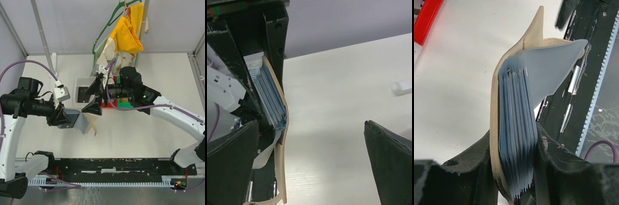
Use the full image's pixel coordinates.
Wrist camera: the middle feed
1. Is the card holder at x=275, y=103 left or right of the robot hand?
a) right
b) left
b) left
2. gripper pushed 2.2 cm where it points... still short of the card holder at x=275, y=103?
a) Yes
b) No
a) Yes
